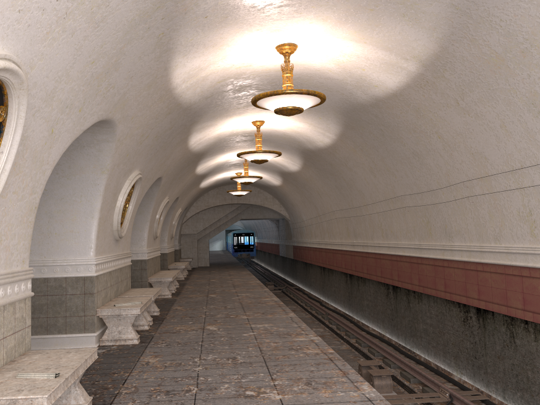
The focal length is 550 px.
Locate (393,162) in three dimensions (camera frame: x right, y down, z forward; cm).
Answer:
(234, -77, 1047)

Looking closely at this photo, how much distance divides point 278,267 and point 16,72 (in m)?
32.1

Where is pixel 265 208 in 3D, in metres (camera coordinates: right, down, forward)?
(-0.25, 0.27, 27.44)

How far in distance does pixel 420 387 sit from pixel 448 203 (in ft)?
9.79

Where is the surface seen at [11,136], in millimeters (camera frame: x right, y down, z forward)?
(-1831, -469, 3824)

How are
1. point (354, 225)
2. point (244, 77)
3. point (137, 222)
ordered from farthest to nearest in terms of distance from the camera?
point (354, 225) → point (137, 222) → point (244, 77)

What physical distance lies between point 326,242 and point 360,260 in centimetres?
431

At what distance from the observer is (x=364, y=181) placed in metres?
12.8

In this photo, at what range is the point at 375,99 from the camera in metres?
8.77

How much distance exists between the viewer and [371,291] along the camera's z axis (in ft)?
46.9

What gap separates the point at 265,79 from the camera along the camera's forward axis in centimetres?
890

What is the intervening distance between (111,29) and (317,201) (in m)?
14.5

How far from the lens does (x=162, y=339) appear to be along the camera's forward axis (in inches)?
314

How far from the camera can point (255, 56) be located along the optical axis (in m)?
7.65

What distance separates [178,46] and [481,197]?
186 inches

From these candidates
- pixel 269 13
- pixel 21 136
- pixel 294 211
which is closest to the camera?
pixel 21 136

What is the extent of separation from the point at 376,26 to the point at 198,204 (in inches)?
805

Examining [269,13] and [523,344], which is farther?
[523,344]

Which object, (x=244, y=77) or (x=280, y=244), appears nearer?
(x=244, y=77)

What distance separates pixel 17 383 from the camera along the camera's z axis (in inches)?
146

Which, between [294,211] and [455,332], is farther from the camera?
[294,211]

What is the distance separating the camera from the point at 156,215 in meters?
14.6

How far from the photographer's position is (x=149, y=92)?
676 centimetres
